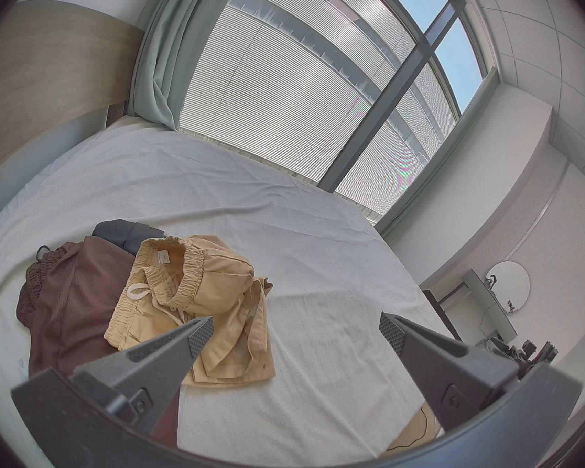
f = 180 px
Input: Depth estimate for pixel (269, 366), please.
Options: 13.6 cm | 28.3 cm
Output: 28.3 cm
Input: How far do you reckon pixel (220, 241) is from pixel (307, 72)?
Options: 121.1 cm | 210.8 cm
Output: 121.1 cm
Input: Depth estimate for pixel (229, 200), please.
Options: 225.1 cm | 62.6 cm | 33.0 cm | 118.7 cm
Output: 62.6 cm
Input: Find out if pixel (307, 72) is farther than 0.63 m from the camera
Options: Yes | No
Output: Yes
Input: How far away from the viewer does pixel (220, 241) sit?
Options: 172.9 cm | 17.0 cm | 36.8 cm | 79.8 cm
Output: 36.8 cm
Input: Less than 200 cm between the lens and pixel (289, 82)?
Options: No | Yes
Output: Yes
